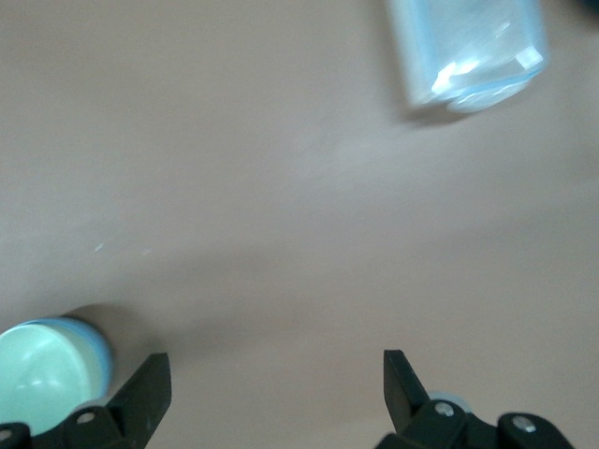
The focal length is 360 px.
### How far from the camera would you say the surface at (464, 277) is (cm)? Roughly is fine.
48 centimeters

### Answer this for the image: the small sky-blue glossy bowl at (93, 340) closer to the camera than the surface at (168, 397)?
no

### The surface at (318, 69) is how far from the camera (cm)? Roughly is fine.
45 centimeters

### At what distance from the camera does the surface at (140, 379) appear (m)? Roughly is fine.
0.12 meters

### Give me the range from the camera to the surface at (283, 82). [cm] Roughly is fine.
45 centimeters

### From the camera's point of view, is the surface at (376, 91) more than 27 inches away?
no

